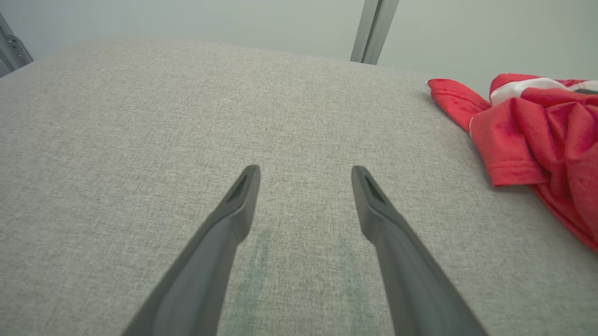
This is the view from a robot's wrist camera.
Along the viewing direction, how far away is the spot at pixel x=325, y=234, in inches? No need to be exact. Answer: 5 inches
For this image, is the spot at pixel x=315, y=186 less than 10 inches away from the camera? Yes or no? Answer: yes
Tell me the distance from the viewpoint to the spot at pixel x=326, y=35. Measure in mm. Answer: 589 millimeters
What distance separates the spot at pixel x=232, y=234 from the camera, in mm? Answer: 74 millimeters
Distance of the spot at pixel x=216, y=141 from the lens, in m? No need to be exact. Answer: 0.18 meters
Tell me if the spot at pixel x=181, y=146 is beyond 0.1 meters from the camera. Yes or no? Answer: yes
